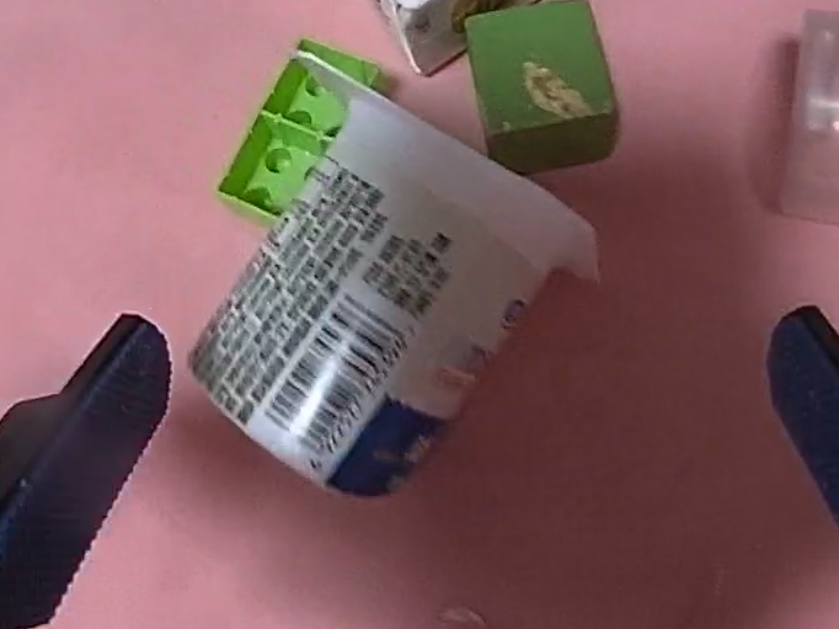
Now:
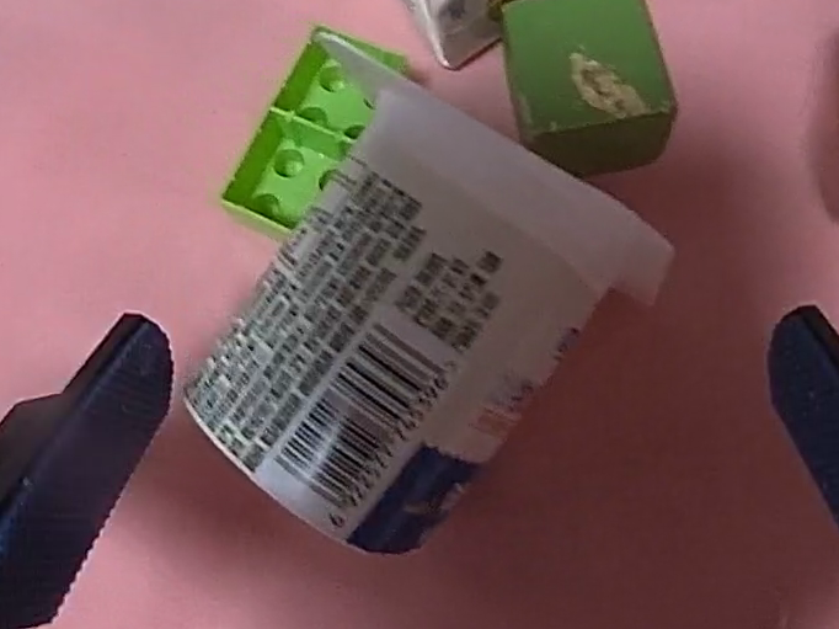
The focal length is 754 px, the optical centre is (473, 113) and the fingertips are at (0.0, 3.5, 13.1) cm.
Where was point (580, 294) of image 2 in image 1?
[524, 272]
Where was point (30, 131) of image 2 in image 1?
[47, 133]
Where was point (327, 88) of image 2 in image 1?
[312, 93]
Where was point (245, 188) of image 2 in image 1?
[239, 182]
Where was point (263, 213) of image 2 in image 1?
[256, 203]
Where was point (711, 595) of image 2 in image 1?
[654, 548]
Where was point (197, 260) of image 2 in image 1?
[195, 247]
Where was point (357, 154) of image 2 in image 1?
[332, 153]
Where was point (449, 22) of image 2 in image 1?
[416, 36]
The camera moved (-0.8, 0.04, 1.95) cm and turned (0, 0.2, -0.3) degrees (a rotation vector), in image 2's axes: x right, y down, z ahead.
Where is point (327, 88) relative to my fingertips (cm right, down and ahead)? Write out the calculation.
In image 1: (312, 93)
Lens distortion: small
With the camera's turn undone = (312, 93) rotated by (0, -0.2, 0.3) degrees = (309, 92)
Parallax in x = 309 - 327 = -18 px
Pixels from centre = 309 - 473 = -164 px
Depth = (focal length * move right - pixels from centre * move ahead) / parallax = (754 * (-0.8) - (-164) * 1.95) / (-18) = (-603.2 - (-319.8)) / (-18) = -283.4 / (-18) = 15.7 cm
Right of the camera = (x - centre x) * depth / focal length = (327 - 473) * 15.7 / 754 = -3.0 cm
Down from the camera = (y - centre y) * depth / focal length = (88 - 113) * 15.7 / 754 = -0.5 cm
Offset = (right, down, depth) - fingertips = (-3.0, -0.5, 15.7) - (0.0, 3.5, 13.1) = (-3.0, -4.0, 2.6) cm
If I closed now, would that point be between the fingertips? no
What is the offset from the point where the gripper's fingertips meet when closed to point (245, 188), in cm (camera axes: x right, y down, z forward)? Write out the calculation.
In image 1: (239, 182)
Lens distortion: small
With the camera's turn undone = (239, 182) rotated by (0, -0.2, 0.3) degrees = (236, 181)
Parallax in x = 236 - 245 = -9 px, too small to triangulate
Depth by eye: about 13.9 cm
Right of the camera: about -4.4 cm
Down from the camera: about 1.4 cm
Offset = (right, down, depth) - fingertips = (-4.4, 1.4, 13.9) - (0.0, 3.5, 13.1) = (-4.4, -2.1, 0.8) cm
If I closed now, would that point be between the fingertips? maybe
